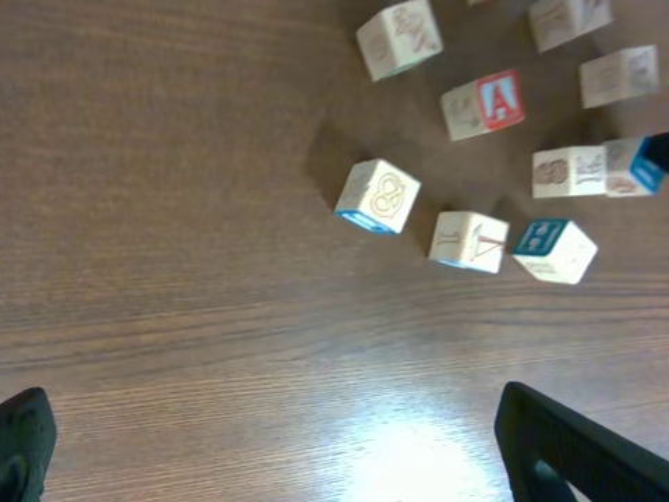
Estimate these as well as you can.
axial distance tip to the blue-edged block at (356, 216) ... 165 mm
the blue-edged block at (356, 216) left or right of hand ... right
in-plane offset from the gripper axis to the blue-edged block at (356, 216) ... right by 44 mm; down by 21 mm
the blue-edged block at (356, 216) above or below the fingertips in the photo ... above
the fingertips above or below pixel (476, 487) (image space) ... above
